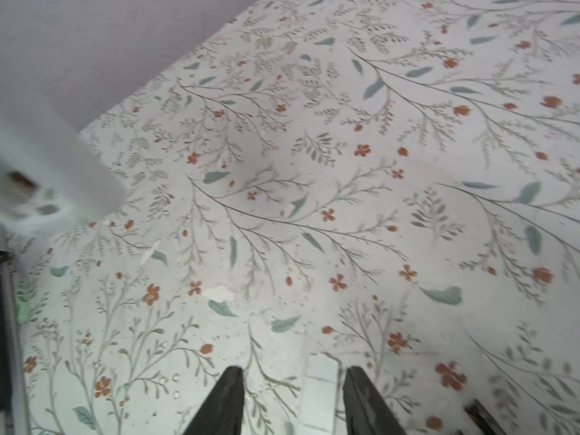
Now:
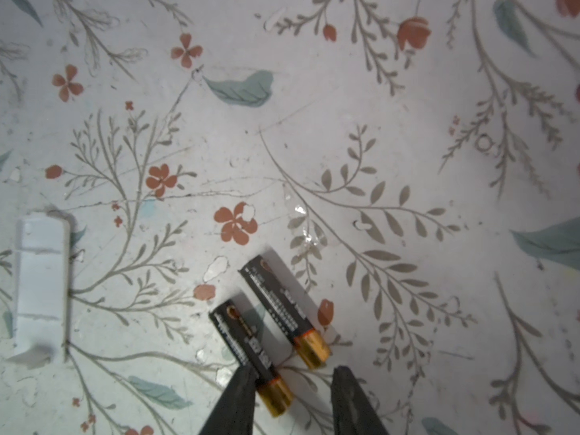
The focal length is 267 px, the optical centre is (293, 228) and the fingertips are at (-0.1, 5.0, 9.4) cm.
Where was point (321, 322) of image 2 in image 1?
out of view
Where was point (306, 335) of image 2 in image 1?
out of view
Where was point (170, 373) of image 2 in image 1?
out of view
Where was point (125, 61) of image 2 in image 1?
[371, 274]
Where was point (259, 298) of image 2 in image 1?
[485, 433]
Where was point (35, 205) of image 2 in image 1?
[313, 349]
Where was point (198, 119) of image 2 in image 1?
[418, 309]
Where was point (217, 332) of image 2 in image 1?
out of view
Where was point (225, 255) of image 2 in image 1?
[446, 396]
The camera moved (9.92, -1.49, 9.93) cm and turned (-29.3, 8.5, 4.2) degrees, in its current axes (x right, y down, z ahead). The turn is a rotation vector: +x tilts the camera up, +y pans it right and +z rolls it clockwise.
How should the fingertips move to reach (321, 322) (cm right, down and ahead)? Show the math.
Same point in image 1: out of view, so can't triangulate
Estimated depth ≈ 10.3 cm
Right of the camera ≈ 1.1 cm
Down from the camera ≈ 3.4 cm
Offset = (right, down, depth) - fingertips = (1.1, 3.4, 10.3) - (-0.1, 5.0, 9.4) = (1.2, -1.6, 0.9) cm
Is that point where the fingertips would close? no
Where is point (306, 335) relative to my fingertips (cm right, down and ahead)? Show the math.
Same point in image 1: out of view, so can't triangulate
Estimated depth ≈ 9.6 cm
Right of the camera ≈ 0.5 cm
Down from the camera ≈ 3.6 cm
Offset = (right, down, depth) - fingertips = (0.5, 3.6, 9.6) - (-0.1, 5.0, 9.4) = (0.6, -1.4, 0.2) cm
Is that point where the fingertips would close? maybe
